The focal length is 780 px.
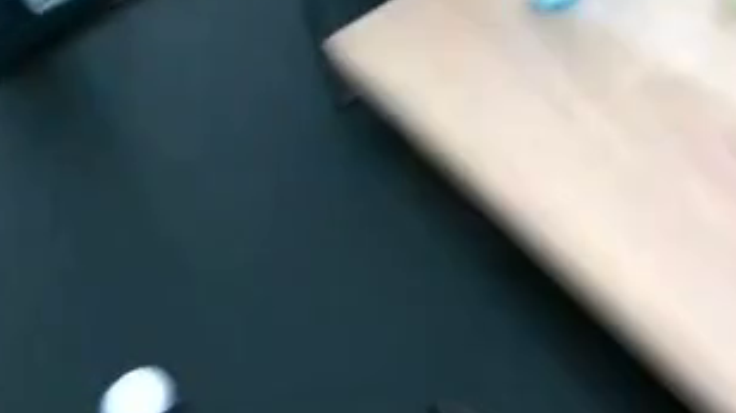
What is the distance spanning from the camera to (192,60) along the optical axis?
54.2 centimetres

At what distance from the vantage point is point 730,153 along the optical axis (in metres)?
0.345

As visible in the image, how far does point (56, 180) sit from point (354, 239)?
8.55 inches

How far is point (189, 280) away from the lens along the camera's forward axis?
1.351ft

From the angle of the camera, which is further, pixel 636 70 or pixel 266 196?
pixel 266 196

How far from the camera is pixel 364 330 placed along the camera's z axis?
0.371 metres

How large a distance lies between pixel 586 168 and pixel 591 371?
0.087 metres

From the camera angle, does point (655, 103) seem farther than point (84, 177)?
No

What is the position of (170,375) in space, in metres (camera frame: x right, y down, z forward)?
(-0.099, 0.085, 0.373)

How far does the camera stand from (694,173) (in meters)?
0.342

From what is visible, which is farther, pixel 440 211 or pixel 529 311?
pixel 440 211

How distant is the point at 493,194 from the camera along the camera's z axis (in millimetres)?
357

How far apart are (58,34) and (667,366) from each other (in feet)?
1.675

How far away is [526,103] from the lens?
38.8cm

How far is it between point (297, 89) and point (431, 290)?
0.181 metres

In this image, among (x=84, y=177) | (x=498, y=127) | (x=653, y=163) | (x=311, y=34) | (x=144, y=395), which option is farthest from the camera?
(x=311, y=34)

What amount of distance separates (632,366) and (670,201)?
69mm

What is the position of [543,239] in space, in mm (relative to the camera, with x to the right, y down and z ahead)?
(70, 15, 335)

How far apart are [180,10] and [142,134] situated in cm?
13.2

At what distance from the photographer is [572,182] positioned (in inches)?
13.83

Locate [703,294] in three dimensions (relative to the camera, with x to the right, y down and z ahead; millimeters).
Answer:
(121, 34, 304)

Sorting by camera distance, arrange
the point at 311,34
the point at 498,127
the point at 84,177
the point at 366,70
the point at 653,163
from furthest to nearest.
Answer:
the point at 311,34
the point at 84,177
the point at 366,70
the point at 498,127
the point at 653,163

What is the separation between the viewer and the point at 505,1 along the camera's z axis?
44.2 cm
